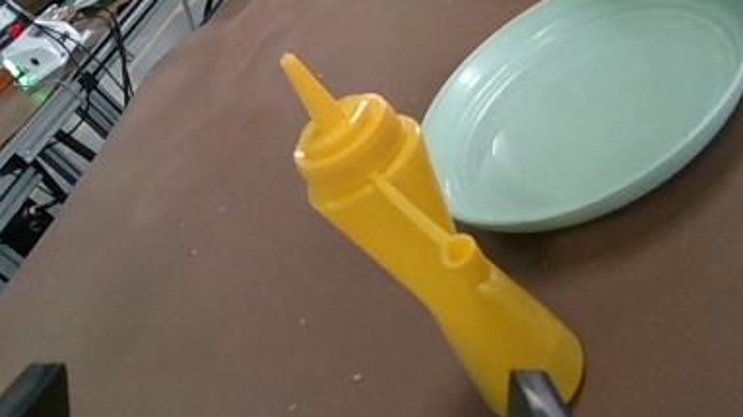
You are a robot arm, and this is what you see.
From the lens, the bottle at (363, 161) is about 23.7 cm away.
The left-right offset of the plate at (600, 90) with respect to the end effector is 15.8 cm to the right.
In the camera picture, the jaws need to travel toward the plate at (600, 90) by going up.
The lateral move that lines the hand up with the bottle at (363, 161) is 1.7 cm to the right.
In the gripper's forward direction, the gap from the tips to the plate at (600, 90) measures 26.5 cm.
